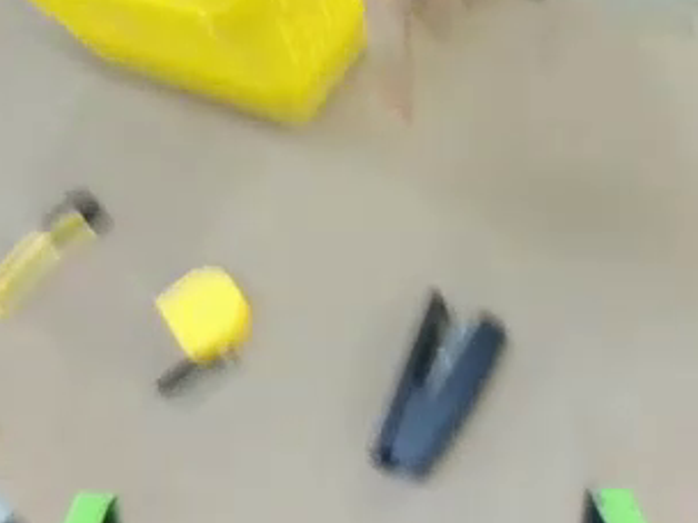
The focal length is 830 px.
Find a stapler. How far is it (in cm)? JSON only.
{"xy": [437, 381], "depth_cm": 51.3}
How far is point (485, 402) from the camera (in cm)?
52.5
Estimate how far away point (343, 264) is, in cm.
60.2
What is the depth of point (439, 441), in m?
0.498
